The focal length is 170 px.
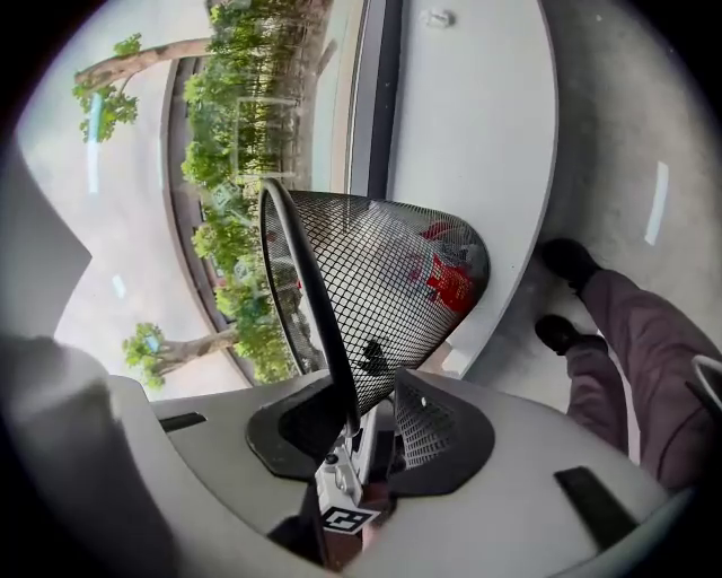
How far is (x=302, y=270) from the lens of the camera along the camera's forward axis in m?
0.076

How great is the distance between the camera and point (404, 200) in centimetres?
28.4

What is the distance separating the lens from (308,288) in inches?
2.99

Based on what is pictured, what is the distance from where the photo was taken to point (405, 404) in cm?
8.4

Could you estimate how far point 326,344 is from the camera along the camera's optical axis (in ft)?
0.256

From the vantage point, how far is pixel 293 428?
57 millimetres

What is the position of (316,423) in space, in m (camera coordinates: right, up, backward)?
(-0.025, -0.069, -0.071)

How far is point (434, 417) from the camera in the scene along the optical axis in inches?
2.39

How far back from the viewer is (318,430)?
0.072 metres

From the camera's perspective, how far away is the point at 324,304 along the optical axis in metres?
0.077
